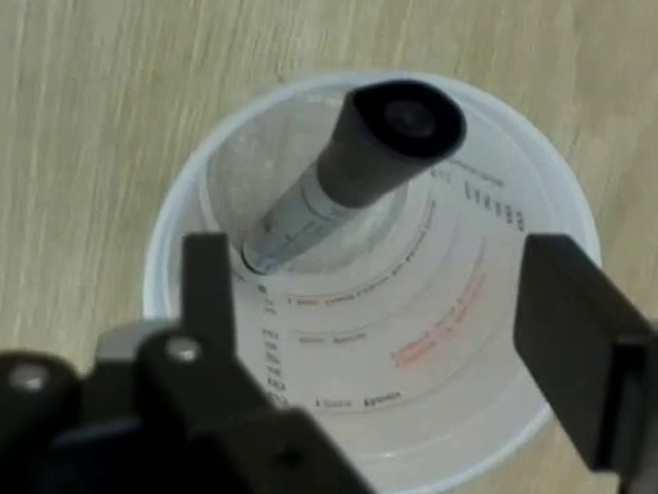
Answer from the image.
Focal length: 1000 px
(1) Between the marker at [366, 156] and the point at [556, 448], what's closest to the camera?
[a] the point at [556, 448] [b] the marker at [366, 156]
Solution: [b] the marker at [366, 156]
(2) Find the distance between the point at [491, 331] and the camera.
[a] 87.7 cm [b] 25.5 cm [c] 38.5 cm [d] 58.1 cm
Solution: [b] 25.5 cm
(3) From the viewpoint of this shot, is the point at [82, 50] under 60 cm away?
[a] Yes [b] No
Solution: [a] Yes
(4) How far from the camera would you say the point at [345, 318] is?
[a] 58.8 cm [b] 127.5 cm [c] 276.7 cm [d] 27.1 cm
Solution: [d] 27.1 cm
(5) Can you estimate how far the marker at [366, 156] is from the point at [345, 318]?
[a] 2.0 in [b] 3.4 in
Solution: [b] 3.4 in
